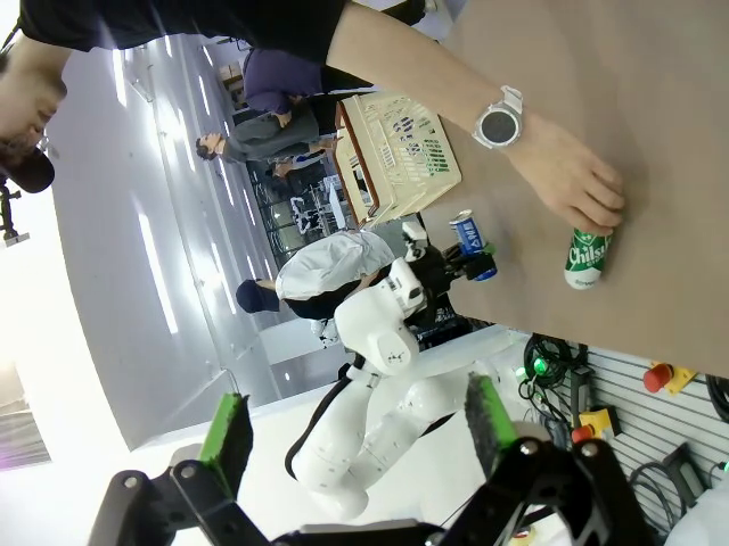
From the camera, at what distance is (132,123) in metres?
3.19

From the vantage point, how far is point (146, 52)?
379.8 centimetres

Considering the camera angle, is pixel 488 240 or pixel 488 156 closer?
pixel 488 156

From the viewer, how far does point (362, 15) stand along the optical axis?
397mm

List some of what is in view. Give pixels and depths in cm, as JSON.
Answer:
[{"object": "green can", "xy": [586, 256], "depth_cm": 46.8}, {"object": "blue can", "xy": [471, 242], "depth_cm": 77.3}, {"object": "basket", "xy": [400, 154], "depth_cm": 84.7}]

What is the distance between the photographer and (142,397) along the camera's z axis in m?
2.28

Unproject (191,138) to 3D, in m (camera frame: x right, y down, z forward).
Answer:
(-2.267, -1.887, 4.818)

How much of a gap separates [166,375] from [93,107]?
2152 millimetres

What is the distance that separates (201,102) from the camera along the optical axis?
5.42 metres

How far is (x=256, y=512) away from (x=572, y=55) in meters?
2.33

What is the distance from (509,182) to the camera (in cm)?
68.2

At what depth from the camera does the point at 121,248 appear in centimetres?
257.7

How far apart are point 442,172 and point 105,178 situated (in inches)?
107.10

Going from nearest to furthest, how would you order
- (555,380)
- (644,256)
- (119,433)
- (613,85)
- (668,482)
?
(613,85) < (644,256) < (668,482) < (555,380) < (119,433)

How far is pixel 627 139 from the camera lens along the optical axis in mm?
379

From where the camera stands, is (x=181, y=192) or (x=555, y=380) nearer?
(x=555, y=380)

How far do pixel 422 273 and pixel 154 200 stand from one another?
3459 millimetres

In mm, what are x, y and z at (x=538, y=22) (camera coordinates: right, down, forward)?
(229, -344, 430)
